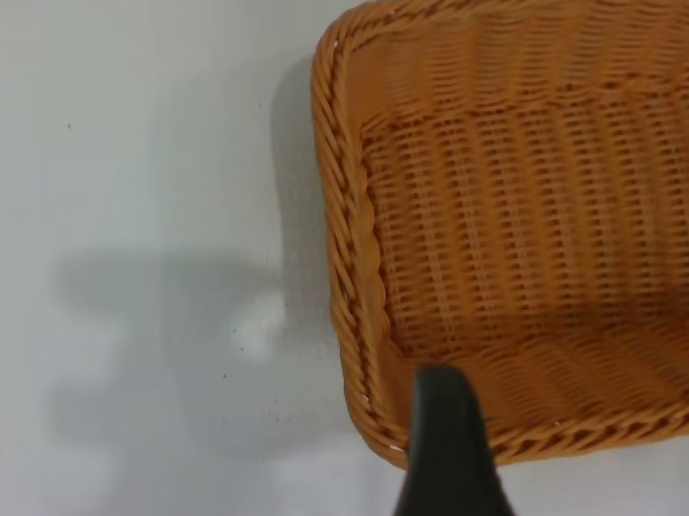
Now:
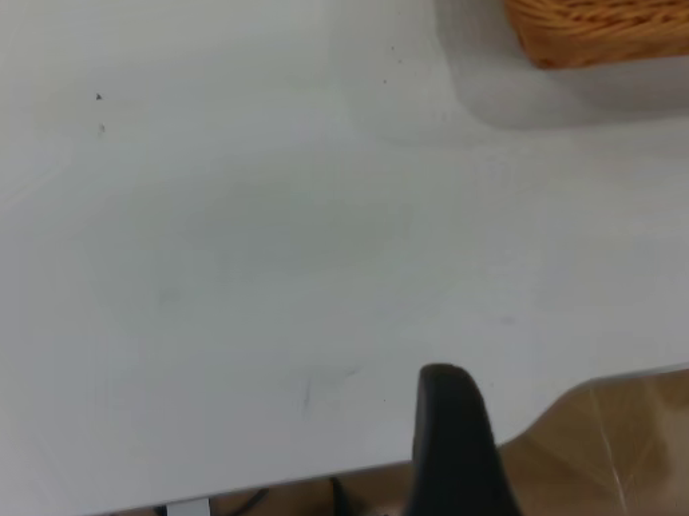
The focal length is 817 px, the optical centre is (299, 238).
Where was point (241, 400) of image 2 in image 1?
out of view
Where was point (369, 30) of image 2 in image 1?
[208, 309]
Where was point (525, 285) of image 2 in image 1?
out of view
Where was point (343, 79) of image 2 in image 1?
[176, 374]
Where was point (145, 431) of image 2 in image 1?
out of view
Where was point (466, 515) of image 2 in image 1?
on the gripper
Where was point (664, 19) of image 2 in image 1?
[516, 449]
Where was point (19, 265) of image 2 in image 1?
out of view
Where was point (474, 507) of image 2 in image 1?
on the gripper
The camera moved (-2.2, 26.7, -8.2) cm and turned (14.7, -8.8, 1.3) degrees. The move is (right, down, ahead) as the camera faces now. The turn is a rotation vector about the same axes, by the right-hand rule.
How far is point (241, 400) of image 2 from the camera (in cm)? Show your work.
In image 1: out of view, so can't triangulate
Estimated depth ≈ 41.1 cm
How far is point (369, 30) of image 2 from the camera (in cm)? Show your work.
In image 1: (208, 309)
Lens distortion: small
Corrected for the turn = (208, 309) rotated by (-14.7, 8.8, -1.3) degrees = (337, 530)
Parallax in y = 530 − 30 = 500 px
Pixels from centre = 530 − 238 = 292 px
Depth = (focal length × move down − pixels from centre × move ahead) ÷ parallax = (817 × 26.7 − 292 × (-8.2)) ÷ 500 = (21813.9 − (-2394.4)) ÷ 500 = 24208.3 ÷ 500 = 48.4 cm
